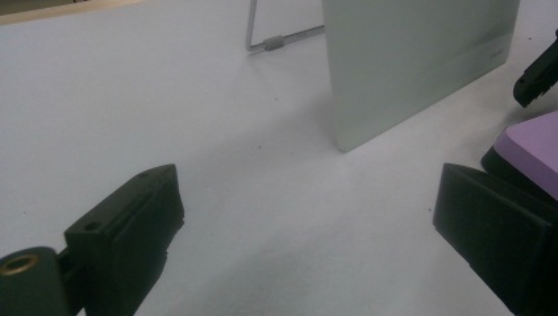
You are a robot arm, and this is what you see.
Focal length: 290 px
Guess how far the spot at (50, 87) is from the lens. No need to be exact. Answer: Somewhere near 9in.
Depth of the spot at (346, 116) from the viewer? No need to be exact. Answer: Approximately 7in.
What is the depth separation between the spot at (336, 66) and the spot at (471, 162), the farther of the two? No need to be exact. Answer: That's about 1in.
